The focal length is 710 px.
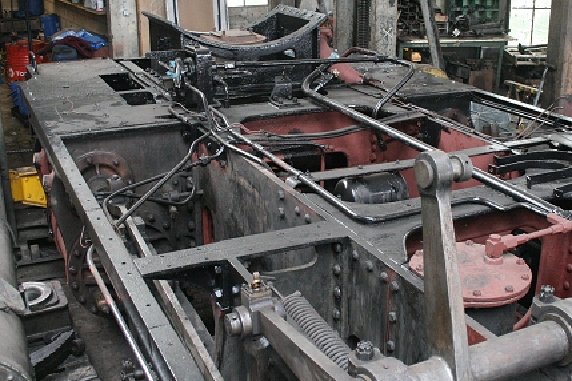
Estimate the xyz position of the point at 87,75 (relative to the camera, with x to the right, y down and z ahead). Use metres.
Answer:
(-1.40, -0.82, 5.13)

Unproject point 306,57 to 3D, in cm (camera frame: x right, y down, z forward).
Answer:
(13, -88, 472)

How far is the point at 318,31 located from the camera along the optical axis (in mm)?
4658

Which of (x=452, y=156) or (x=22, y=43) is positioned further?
(x=22, y=43)

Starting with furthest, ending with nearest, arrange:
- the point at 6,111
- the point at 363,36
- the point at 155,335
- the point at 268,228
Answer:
1. the point at 6,111
2. the point at 363,36
3. the point at 268,228
4. the point at 155,335

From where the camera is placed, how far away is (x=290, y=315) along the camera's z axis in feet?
6.34

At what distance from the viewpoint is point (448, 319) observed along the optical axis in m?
1.29

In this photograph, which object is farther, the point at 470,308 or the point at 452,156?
the point at 470,308

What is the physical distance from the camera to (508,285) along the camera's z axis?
1.99 m

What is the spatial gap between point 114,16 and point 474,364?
9.72 m

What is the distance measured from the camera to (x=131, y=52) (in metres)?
10.4

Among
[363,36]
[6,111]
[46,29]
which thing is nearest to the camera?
[363,36]

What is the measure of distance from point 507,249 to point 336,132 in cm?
168

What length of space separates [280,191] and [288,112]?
4.56ft

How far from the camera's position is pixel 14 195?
197 inches

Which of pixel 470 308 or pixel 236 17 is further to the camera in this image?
pixel 236 17

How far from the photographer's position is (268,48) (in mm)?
4508

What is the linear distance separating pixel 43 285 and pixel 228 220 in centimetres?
121

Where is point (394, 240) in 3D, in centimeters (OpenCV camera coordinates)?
(34, 16, 225)

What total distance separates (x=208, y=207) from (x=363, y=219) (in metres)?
1.58

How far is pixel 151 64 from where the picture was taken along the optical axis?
549cm

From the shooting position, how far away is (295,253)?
2.62 metres

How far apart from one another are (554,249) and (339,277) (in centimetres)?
74
